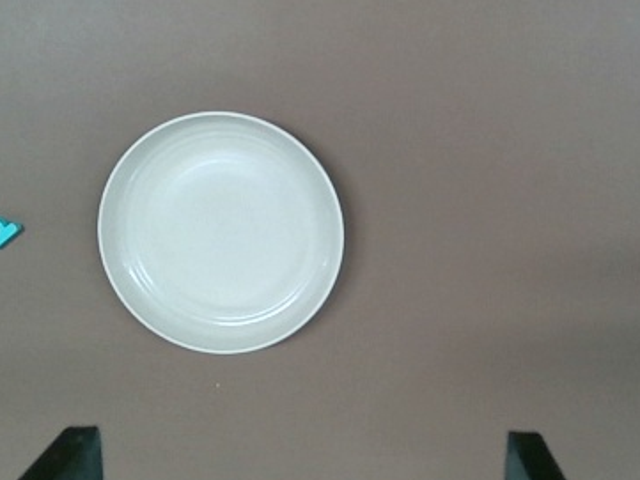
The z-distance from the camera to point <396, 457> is 610 millimetres.
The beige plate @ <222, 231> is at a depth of 575 millimetres.
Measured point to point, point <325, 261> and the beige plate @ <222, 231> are 89 millimetres apart.
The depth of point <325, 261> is 565 millimetres.
